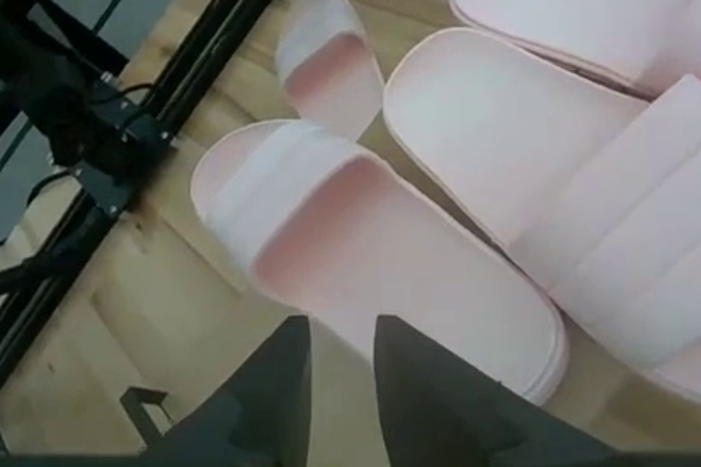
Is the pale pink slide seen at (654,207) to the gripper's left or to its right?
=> right
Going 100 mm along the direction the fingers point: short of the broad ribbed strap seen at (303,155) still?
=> Yep.
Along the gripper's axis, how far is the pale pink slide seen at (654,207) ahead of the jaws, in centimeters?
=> 9.6
